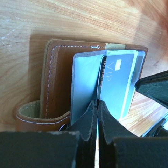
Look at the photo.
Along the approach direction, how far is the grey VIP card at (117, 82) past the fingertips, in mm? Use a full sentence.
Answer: Only counting the approach direction, the grey VIP card at (117, 82) is forward of the fingertip plane by 24 mm.
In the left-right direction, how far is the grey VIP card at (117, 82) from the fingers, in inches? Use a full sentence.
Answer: Centering the tool tip on the grey VIP card at (117, 82) calls for a sideways translation of 0.8 in to the right.
